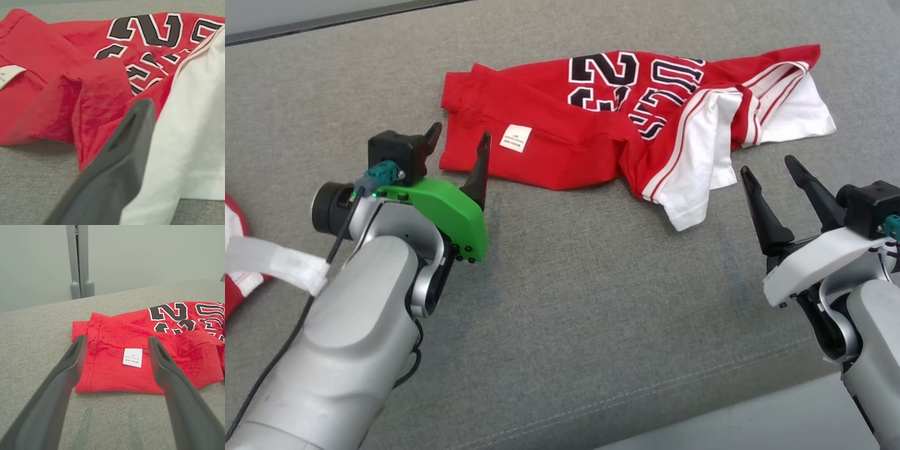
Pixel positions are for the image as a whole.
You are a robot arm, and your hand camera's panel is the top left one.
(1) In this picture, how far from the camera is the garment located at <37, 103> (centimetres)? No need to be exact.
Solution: About 24cm
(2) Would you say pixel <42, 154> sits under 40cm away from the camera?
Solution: Yes
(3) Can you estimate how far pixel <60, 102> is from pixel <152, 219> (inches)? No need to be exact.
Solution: About 4in
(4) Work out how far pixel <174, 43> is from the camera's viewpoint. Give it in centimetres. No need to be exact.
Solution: About 29cm
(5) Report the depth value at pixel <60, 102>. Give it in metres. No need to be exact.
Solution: About 0.23m
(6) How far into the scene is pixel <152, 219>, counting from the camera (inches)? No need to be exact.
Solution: About 6in
